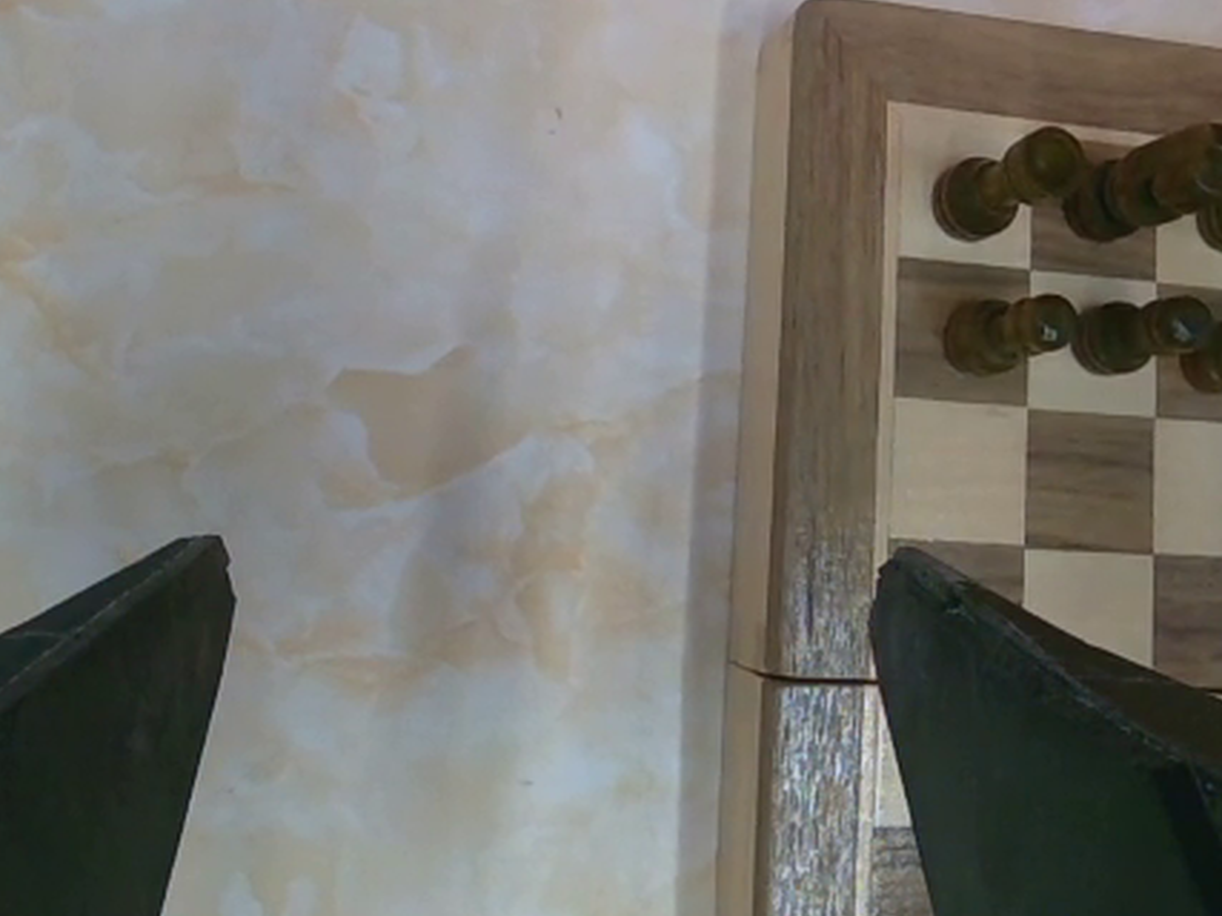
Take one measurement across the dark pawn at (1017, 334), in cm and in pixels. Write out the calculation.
True size: about 2.7 cm
Endpoints: (944, 341), (1075, 330)
Size in pixels = sqrt((1075 - 944)^2 + (341 - 330)^2) = 131 px
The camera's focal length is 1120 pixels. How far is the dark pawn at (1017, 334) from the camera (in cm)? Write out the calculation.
Depth = focal length * true size / size in pixels = 1120 * 2.7 / 131 = 23.1 cm
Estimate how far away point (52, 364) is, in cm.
23.0
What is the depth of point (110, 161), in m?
0.23
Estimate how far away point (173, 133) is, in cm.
23.7
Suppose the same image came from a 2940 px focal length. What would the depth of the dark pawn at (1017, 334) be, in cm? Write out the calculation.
Depth = focal length * true size / size in pixels = 2940 * 2.7 / 131 = 60.6 cm
